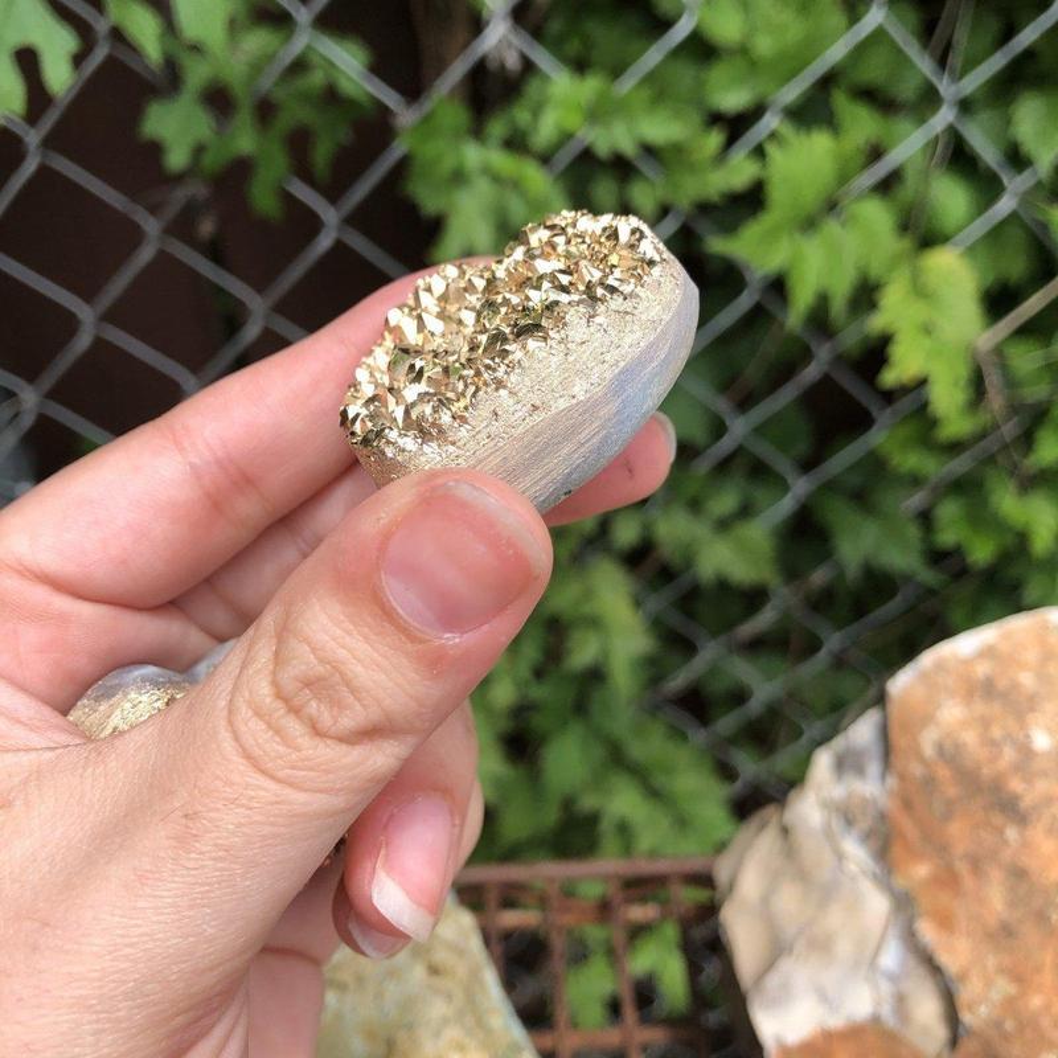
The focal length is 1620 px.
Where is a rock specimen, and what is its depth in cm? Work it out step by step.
Pixel: (527, 359)
Edges: (355, 446), (688, 277)
Apparent size = sqrt((688 - 355)^2 + (446 - 277)^2) = 373 px
Physical size ≈ 4.0 cm
Depth = focal length * physical size / apparent size = 1620 * 4.0 / 373 = 17.4 cm
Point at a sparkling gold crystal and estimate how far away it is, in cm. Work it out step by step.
Pixel: (489, 322)
Edges: (341, 422), (640, 221)
Apparent size = sqrt((640 - 341)^2 + (422 - 221)^2) = 360 px
Physical size ≈ 4.0 cm
Depth = focal length * physical size / apparent size = 1620 * 4.0 / 360 = 18.0 cm
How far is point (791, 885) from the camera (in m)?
0.235
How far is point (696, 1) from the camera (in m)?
0.240
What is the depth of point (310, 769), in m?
0.162
